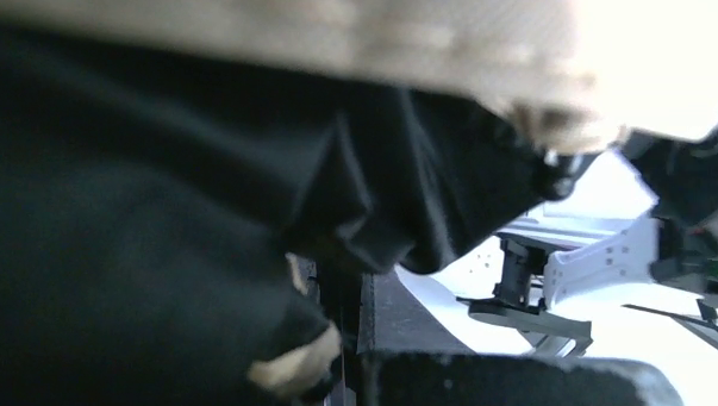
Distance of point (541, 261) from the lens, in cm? Approximately 54.9 cm.
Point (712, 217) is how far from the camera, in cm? Approximately 20.0 cm.
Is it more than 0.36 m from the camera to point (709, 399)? Yes.
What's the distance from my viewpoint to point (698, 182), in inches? Approximately 8.0 in.
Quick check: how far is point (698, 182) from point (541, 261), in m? Approximately 0.357 m.
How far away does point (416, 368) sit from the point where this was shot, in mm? Approximately 35 mm.
